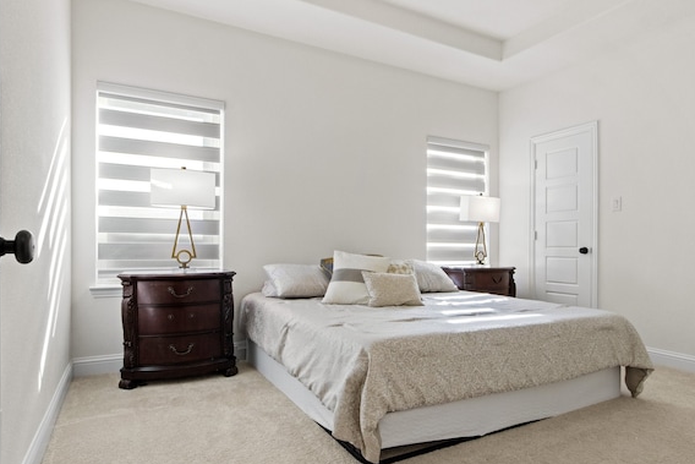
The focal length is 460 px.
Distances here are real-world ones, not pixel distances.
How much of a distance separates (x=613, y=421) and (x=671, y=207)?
6.76 ft

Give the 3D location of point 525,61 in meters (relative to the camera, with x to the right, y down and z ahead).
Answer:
(1.71, -1.63, 4.37)

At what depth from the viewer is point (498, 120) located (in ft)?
17.3

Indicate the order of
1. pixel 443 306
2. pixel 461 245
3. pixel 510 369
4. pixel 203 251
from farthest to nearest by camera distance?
pixel 461 245 > pixel 203 251 > pixel 443 306 > pixel 510 369

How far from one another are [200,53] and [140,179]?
43.9 inches

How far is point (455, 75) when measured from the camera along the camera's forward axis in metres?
4.78

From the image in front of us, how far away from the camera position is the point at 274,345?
291 cm

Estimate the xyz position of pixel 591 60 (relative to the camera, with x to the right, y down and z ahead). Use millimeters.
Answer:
(2275, -1595, 4216)

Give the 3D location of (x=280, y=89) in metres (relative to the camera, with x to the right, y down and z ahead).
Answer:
(-0.58, -1.23, 4.03)

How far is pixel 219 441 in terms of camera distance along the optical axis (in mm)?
2240

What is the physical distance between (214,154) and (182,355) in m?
1.61

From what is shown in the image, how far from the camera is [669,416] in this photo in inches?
96.9

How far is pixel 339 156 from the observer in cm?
428

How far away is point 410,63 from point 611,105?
1.88 m

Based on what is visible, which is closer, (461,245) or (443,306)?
(443,306)

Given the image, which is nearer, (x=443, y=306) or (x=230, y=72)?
(x=443, y=306)

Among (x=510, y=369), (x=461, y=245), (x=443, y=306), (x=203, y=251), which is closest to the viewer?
(x=510, y=369)

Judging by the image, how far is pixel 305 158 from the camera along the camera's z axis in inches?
162

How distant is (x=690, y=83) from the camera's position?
3472 millimetres

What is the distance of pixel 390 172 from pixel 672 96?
242 centimetres

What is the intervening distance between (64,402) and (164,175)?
151 cm

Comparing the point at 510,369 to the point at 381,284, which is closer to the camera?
the point at 510,369

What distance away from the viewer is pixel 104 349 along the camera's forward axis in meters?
3.40
